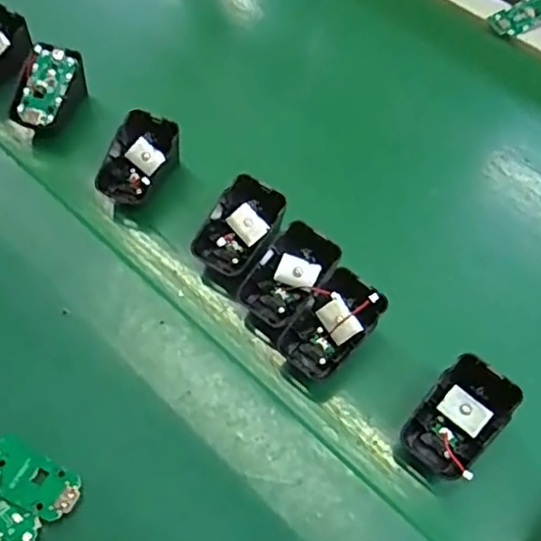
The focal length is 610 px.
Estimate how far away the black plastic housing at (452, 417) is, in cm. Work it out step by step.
Endpoints: (495, 371), (419, 474)
Real size: about 7.6 cm
Size in pixels = sqrt((495 - 419)^2 + (474 - 371)^2) = 128 px
Distance from the camera = focal length * real size / size in pixels = 610 * 7.6 / 128 = 36.2 cm
